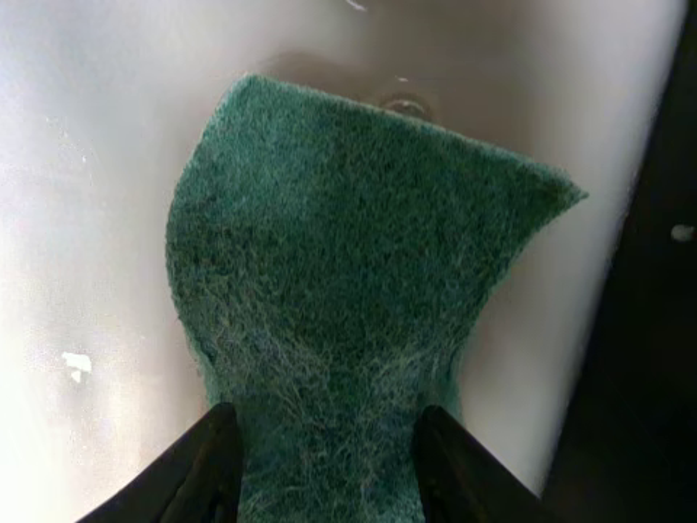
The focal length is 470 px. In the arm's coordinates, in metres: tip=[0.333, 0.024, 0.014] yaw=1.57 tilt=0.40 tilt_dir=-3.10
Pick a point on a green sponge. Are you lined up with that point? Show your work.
Green sponge: pixel (356, 218)
Going straight down, the gripper lands at: (324, 428)
Gap right in the picture ≈ 0.006 m
Gap up in the picture ≈ 0.042 m
Picture right, in the arm's axes = (cos(yaw), sin(yaw)) = (cos(1.57), sin(1.57)) = (0.001, 1.000)
Picture up, in the arm's axes = (-sin(yaw), cos(yaw)) = (-1.000, 0.001)
Move = gap right · picture right + gap up · picture up = 0.006 · (0.001, 1.000) + 0.042 · (-1.000, 0.001) = (-0.042, 0.006) m
Target = tip + move = (0.333, 0.024) + (-0.042, 0.006) = (0.291, 0.030) m
Distance to move = √((-0.042)² + 0.006²) = 0.042 m
Lined up (within 0.02 m)? 0.042 ≥ 0.02, so no
